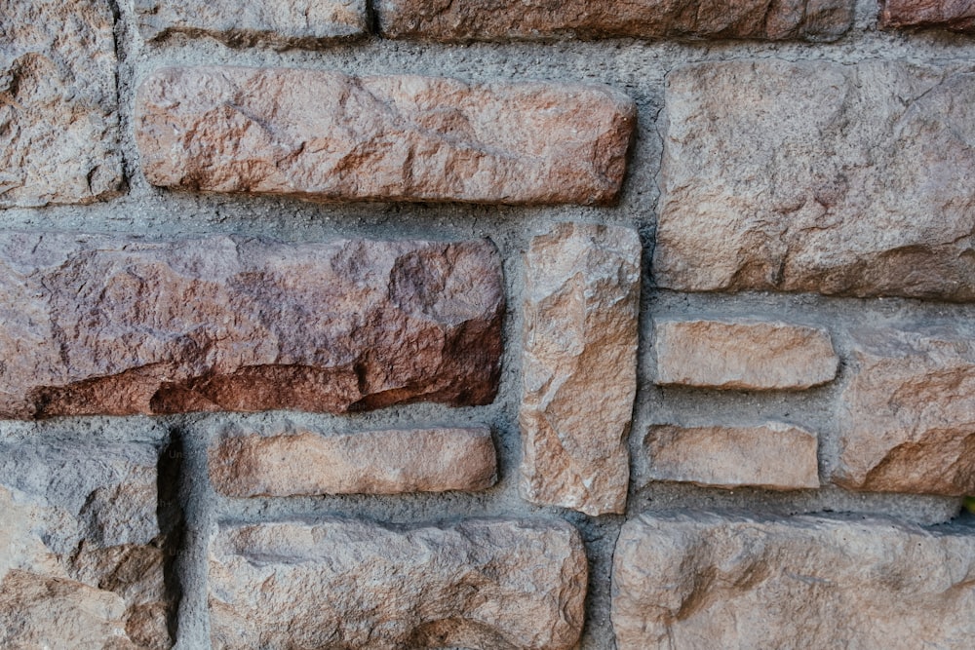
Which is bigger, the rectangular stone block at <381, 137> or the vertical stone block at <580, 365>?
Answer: Larger one: the rectangular stone block.
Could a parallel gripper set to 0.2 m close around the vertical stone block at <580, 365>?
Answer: Yep.
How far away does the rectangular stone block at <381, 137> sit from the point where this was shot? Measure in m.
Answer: Around 0.718 m.
